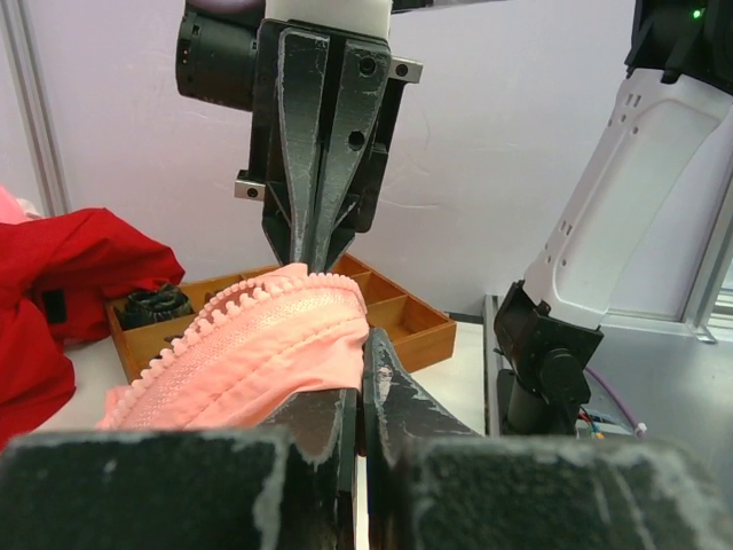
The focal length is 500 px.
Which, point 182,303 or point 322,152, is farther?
point 182,303

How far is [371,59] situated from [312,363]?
16.6cm

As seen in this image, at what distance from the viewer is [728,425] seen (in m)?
0.506

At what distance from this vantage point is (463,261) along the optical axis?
0.750 meters

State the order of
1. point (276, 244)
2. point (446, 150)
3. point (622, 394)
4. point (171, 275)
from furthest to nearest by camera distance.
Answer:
1. point (446, 150)
2. point (171, 275)
3. point (622, 394)
4. point (276, 244)

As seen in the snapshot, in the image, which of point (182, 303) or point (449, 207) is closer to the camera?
point (182, 303)

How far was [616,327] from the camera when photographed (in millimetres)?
689

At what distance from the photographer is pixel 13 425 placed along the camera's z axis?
0.447 meters

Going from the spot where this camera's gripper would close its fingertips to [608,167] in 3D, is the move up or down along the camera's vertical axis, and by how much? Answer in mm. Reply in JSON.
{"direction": "up", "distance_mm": 100}

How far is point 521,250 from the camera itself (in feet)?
2.388

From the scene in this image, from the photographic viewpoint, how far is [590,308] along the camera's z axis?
394 millimetres

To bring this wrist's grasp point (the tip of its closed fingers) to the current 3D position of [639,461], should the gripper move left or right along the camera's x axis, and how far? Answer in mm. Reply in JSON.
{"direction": "right", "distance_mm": 19}

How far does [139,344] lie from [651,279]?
67.5 centimetres

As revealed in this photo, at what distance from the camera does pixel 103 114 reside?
0.769m

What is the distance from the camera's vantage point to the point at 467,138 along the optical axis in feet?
2.230

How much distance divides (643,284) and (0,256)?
77.1 cm

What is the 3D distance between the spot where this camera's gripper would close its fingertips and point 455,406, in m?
0.406

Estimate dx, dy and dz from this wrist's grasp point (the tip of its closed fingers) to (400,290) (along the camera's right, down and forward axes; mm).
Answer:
(46, 2, 514)

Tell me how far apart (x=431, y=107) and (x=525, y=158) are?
14.7cm

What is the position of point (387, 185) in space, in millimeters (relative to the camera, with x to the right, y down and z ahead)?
(31, -132, 727)

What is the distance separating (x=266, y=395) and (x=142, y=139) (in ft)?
2.593

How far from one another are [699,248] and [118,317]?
0.753 m

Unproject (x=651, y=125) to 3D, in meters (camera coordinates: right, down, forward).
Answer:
(0.201, -0.106, 0.345)

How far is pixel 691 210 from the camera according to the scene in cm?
65.2

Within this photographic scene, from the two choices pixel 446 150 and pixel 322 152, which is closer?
pixel 322 152

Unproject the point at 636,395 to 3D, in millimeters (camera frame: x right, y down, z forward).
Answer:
(302, 135, 547)

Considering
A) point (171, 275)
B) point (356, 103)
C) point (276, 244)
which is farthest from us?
point (171, 275)
